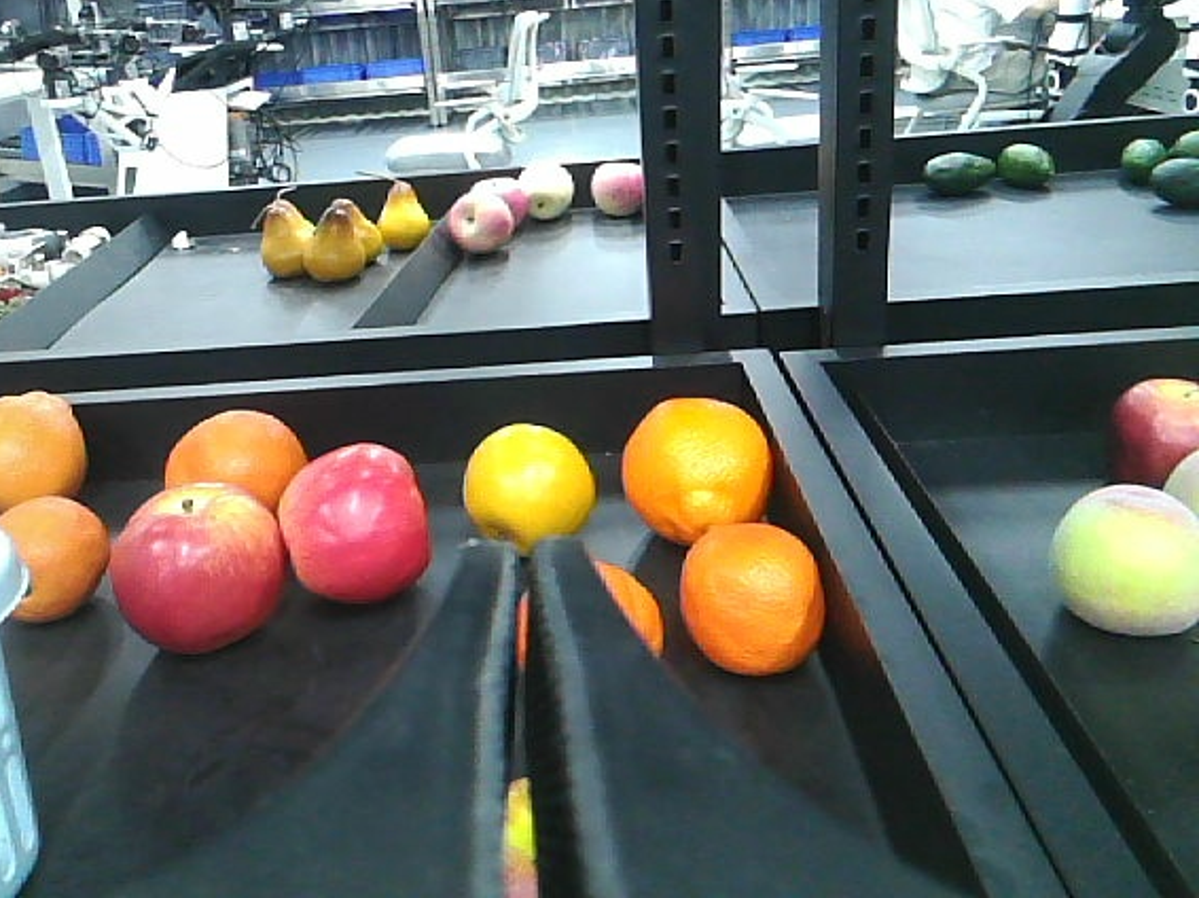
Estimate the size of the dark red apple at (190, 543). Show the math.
Actual span: about 9.5 cm
Opposite edges: (172, 487), (224, 644)
Span in the image = sqrt((224 - 172)^2 + (644 - 487)^2) = 165 px
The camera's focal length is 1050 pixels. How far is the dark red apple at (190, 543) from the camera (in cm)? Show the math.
Distance = focal length * actual span / span in the image = 1050 * 9.5 / 165 = 60.5 cm
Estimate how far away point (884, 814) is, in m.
0.450
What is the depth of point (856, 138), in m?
0.744
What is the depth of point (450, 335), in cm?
89.6
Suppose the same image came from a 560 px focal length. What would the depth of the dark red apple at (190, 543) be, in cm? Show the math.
Distance = focal length * actual span / span in the image = 560 * 9.5 / 165 = 32.2 cm
